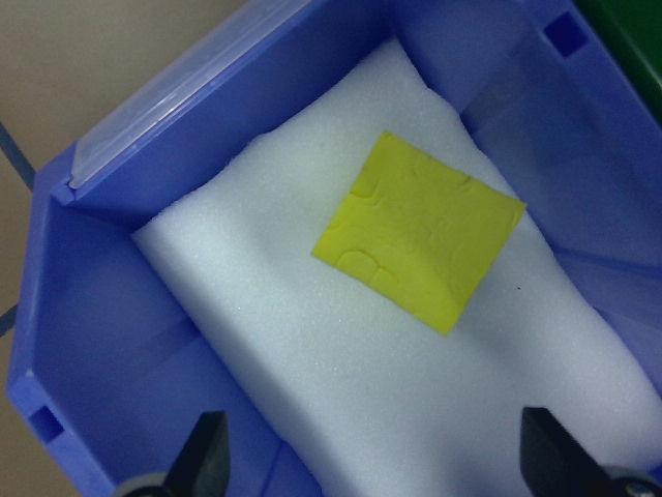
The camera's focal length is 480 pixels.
With the camera at the origin and axes x right, y down, z forward, what are the coordinates of the white foam liner in cm? (0.3, 7.6, 25.0)
